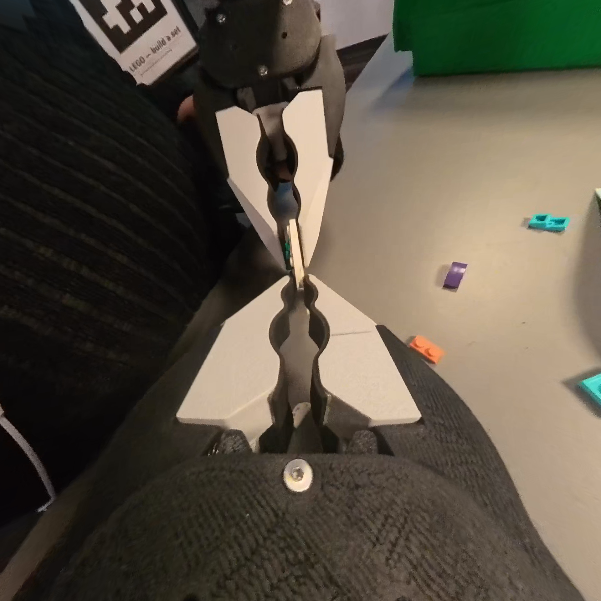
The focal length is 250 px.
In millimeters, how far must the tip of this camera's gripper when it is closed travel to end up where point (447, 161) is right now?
168

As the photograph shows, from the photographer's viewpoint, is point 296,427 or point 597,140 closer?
point 296,427

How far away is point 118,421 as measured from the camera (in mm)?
149

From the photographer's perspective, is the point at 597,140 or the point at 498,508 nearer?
the point at 498,508

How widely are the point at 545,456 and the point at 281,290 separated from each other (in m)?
0.131

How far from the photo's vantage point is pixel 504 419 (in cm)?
11.6

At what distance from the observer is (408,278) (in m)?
0.169

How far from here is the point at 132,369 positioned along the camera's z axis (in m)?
0.147

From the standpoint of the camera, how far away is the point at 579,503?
95mm

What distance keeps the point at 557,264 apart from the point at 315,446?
16.8cm

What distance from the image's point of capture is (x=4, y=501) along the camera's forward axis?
0.118 metres

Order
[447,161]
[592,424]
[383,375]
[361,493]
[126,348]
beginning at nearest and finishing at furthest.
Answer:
[361,493], [383,375], [592,424], [126,348], [447,161]

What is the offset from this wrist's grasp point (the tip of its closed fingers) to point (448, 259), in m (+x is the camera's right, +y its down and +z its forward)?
(0.097, -0.013, 0.012)

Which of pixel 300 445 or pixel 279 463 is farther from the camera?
pixel 300 445

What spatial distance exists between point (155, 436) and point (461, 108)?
331mm

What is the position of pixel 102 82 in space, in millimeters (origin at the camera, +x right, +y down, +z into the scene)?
(-127, -140, 162)

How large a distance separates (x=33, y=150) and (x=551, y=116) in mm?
336

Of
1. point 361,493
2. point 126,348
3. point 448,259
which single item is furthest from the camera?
point 448,259

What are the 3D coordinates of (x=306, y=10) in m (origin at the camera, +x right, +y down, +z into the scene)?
(0.003, -0.166, 0.144)

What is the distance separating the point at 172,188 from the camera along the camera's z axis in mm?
175

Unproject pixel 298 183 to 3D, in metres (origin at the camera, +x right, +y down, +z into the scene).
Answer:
(-0.001, -0.069, 0.148)

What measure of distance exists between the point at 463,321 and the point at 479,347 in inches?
0.64

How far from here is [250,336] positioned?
0.091 metres

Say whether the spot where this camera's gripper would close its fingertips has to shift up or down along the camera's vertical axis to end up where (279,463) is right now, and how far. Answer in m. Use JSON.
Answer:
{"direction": "down", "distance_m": 0.047}

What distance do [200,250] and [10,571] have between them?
0.249 metres

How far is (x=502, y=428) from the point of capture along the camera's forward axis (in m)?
0.114

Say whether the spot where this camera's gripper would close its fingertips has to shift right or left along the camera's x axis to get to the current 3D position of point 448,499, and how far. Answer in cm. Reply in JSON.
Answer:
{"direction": "right", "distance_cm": 2.8}
